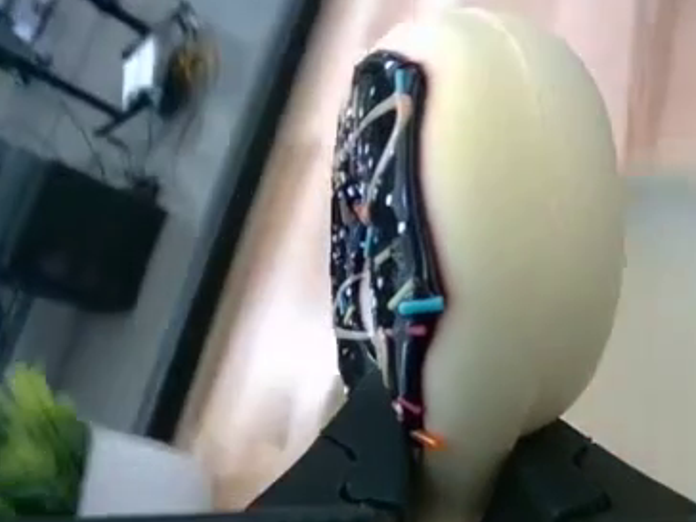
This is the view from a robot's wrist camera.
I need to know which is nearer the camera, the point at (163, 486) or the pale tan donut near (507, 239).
the pale tan donut near (507, 239)

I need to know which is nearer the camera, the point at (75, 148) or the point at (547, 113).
the point at (547, 113)

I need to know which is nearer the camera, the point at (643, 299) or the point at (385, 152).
the point at (385, 152)

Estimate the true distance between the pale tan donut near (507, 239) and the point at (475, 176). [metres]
~0.008 m

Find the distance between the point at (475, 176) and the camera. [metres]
~0.071 m

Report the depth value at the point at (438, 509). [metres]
~0.080 m

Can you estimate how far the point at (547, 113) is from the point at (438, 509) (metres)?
~0.052 m

